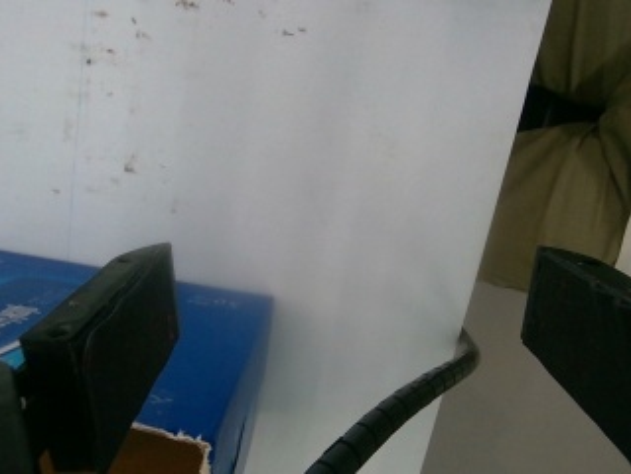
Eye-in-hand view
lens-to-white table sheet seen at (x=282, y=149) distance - 0.295 metres.
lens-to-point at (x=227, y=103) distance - 0.290 metres.
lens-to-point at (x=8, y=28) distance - 0.285 metres.
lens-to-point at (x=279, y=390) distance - 0.329 metres.
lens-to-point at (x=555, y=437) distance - 1.035 metres.
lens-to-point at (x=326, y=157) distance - 0.295 metres.
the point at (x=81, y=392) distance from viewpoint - 0.064 metres.
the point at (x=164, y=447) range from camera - 0.164 metres.
